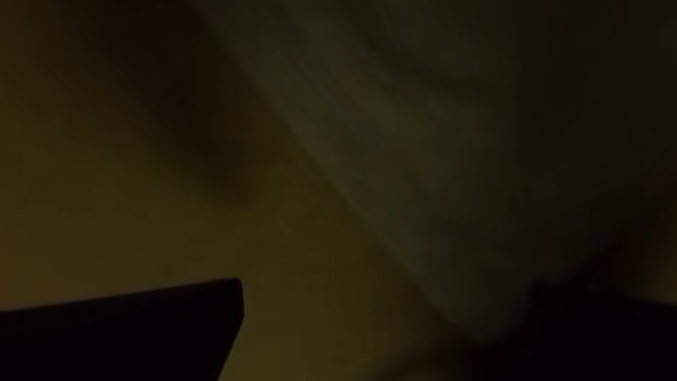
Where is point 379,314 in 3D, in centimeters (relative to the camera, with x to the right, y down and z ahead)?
(1.3, 4.0, 15.6)

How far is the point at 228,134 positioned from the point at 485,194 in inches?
3.05

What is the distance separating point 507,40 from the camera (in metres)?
0.129

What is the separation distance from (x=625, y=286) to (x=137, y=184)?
0.577 feet

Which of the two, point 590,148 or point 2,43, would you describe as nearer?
point 2,43

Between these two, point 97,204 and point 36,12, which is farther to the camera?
point 97,204

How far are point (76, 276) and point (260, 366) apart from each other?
0.068 m

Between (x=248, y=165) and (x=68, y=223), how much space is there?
0.061m

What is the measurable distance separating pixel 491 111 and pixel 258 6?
7.2cm

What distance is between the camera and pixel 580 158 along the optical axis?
0.145m

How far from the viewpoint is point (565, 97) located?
13.7cm

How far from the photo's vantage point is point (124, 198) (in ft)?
0.440

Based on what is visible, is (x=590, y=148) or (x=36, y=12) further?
(x=590, y=148)

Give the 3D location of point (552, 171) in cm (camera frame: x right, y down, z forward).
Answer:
(6.7, -0.6, 14.5)

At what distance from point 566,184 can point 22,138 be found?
170 millimetres

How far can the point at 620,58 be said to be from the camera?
0.134 metres

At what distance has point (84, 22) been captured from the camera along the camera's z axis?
0.380 ft

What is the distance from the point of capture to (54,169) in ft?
0.422

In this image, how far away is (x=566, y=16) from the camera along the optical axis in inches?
5.04

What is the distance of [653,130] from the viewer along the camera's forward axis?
144mm

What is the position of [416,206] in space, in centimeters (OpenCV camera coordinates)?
(2.3, 0.5, 14.4)
